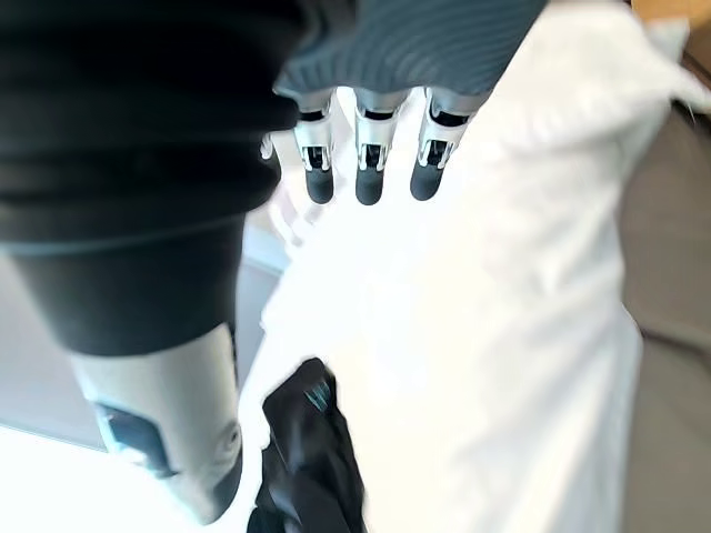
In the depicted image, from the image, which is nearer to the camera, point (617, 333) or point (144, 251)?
point (144, 251)

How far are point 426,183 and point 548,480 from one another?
23.3 centimetres

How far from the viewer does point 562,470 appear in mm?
244

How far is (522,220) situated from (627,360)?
152 mm

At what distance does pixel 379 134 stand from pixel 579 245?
0.227 meters

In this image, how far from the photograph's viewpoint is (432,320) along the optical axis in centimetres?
31.8

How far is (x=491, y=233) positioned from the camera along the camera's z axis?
0.310m

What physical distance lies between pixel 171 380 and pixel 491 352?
0.878 feet

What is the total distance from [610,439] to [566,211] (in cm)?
19.2

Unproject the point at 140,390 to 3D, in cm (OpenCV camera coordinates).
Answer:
(-3.7, 2.0, 6.1)

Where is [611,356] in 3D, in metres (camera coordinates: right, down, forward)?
(0.211, 0.062, 0.267)

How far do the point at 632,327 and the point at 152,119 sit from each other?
15.33 inches

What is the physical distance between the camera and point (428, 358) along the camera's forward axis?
309 millimetres

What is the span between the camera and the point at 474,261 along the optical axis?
1.012 feet

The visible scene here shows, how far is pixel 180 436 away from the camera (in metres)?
0.067

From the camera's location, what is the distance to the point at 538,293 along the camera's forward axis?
279 millimetres

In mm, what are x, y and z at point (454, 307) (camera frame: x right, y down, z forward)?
(99, 25, 306)

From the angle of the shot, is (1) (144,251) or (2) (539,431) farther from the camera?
(2) (539,431)

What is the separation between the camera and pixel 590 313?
0.883 feet

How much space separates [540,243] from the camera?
0.956 ft
